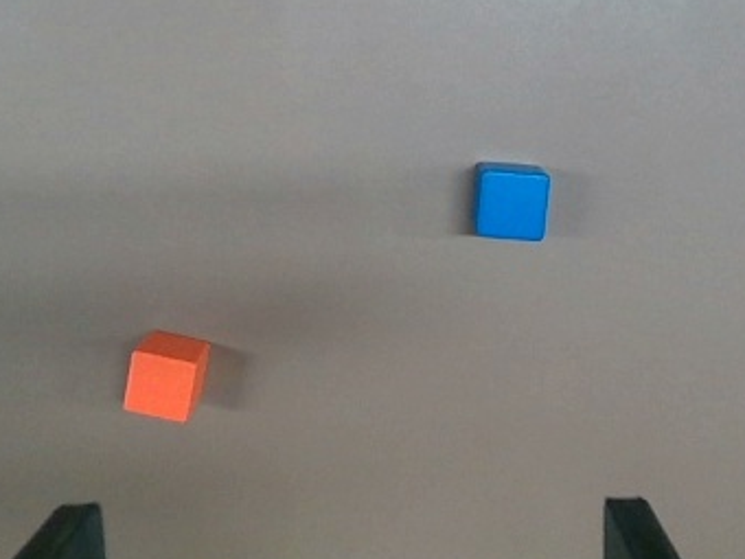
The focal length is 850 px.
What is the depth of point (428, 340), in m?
0.685
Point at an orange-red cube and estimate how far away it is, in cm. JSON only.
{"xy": [167, 375], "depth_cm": 64.2}
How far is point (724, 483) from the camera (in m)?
0.706
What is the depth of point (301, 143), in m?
0.656
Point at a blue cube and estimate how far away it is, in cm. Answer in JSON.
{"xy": [511, 204], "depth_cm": 61.4}
